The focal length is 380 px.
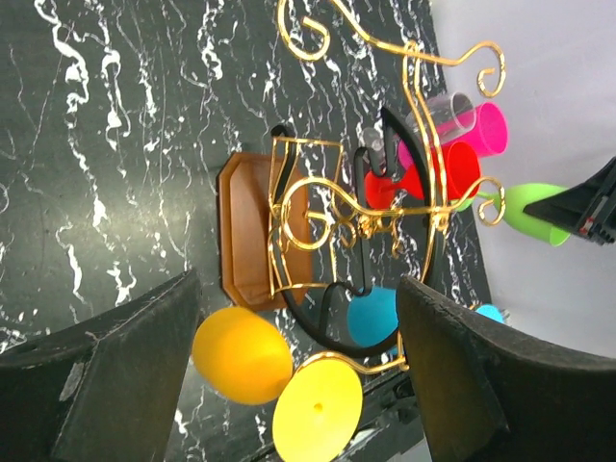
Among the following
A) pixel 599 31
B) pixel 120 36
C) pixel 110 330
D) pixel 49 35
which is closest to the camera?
pixel 110 330

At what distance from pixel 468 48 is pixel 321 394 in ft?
2.670

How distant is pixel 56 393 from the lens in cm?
6.3

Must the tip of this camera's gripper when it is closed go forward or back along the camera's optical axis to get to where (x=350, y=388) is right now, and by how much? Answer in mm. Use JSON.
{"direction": "forward", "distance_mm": 123}

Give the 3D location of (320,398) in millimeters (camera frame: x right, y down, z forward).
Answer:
(14, 116, 262)

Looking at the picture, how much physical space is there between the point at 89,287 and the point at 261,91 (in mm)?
347

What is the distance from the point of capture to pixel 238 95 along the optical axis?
0.527 metres

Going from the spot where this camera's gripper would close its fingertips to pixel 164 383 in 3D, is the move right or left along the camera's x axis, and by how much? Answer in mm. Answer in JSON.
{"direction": "left", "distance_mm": 38}

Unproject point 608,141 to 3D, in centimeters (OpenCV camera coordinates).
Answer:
(52.3, -15.7, 63.2)

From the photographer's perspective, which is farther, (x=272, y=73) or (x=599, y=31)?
(x=599, y=31)

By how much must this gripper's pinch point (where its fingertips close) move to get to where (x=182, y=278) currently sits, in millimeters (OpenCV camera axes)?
(-40, -3, -17)

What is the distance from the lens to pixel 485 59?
30.47 inches

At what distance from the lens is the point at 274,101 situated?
56.0cm

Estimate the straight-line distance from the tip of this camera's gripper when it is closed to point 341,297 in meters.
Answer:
0.458

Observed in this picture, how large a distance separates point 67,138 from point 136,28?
0.165m

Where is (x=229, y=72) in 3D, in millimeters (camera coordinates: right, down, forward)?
(-99, -224, 523)

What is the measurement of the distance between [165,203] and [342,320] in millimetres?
318

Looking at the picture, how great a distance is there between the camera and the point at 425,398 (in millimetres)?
111

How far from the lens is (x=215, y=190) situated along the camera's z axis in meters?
0.495

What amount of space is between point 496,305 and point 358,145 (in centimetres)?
50.2

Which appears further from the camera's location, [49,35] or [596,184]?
[596,184]

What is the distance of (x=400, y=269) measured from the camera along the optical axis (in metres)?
0.676

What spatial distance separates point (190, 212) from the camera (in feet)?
1.554

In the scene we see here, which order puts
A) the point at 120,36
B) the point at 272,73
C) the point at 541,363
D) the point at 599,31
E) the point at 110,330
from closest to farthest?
the point at 541,363 → the point at 110,330 → the point at 120,36 → the point at 272,73 → the point at 599,31

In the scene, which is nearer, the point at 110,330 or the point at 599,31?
the point at 110,330

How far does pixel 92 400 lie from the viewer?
0.073 metres

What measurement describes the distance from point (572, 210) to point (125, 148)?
552 mm
